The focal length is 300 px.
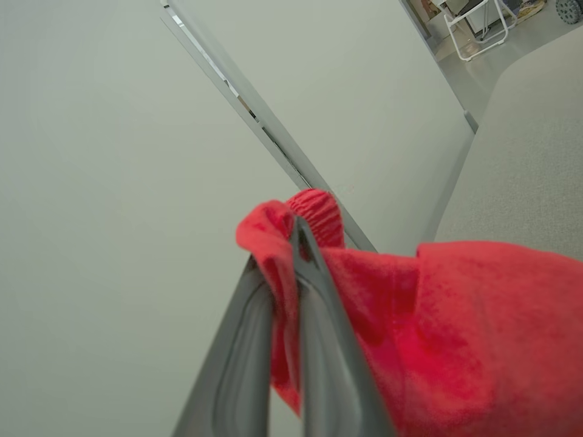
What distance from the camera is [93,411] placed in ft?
1.376

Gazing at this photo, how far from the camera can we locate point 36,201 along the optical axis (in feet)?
1.361

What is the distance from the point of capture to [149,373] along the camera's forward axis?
0.473 meters

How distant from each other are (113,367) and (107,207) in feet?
0.835

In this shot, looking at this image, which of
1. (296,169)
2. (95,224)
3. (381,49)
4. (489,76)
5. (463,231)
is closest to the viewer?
(95,224)

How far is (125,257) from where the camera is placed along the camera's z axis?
47.8cm

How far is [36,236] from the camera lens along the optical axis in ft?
1.341

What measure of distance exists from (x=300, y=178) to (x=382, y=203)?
298mm

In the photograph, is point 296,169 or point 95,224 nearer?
point 95,224

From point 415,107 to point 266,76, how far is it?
644mm

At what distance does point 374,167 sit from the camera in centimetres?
90.3

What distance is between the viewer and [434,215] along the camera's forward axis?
3.412 feet

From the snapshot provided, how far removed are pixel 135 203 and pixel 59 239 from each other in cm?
12.5

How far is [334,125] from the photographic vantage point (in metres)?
0.840

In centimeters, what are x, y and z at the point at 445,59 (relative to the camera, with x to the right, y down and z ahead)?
(181.9, -188.0, 347.3)

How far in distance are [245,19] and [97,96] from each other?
433 mm

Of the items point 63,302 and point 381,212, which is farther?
point 381,212

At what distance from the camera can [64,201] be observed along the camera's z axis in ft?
1.433

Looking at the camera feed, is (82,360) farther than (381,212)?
No

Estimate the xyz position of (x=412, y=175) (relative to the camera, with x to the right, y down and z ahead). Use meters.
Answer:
(0.407, -0.145, 1.011)

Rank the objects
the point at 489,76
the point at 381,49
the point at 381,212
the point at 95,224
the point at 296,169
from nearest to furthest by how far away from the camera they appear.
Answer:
1. the point at 95,224
2. the point at 296,169
3. the point at 381,212
4. the point at 381,49
5. the point at 489,76

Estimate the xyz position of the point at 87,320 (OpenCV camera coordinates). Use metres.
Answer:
(-0.311, 0.157, 0.433)

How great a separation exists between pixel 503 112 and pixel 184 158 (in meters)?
0.847
